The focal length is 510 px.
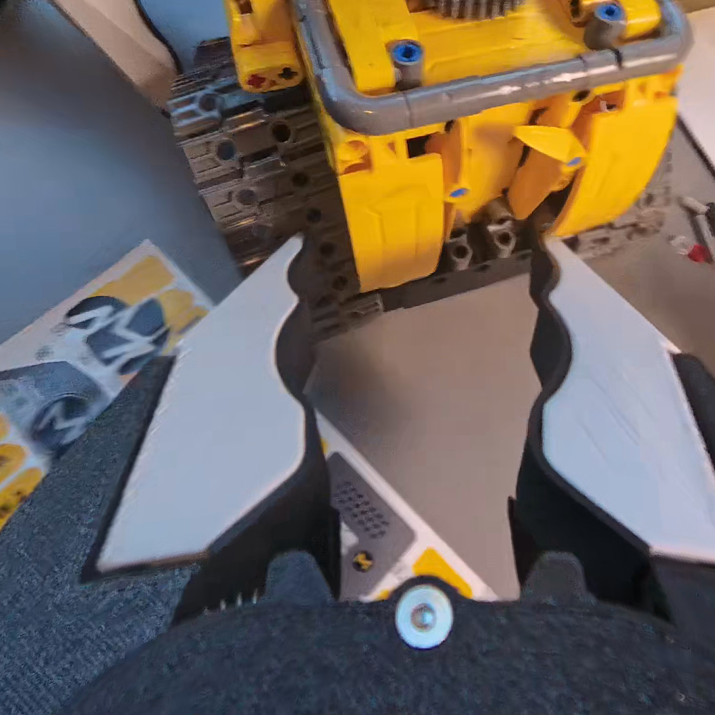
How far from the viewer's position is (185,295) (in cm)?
21.4

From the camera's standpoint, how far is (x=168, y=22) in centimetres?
25.2

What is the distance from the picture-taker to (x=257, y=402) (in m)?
0.086

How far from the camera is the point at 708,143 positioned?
210 millimetres

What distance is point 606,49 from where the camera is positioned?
0.313ft

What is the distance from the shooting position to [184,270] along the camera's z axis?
0.711ft

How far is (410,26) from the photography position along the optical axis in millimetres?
98

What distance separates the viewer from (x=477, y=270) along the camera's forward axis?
6.53 inches

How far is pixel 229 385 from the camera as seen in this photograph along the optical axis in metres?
0.090
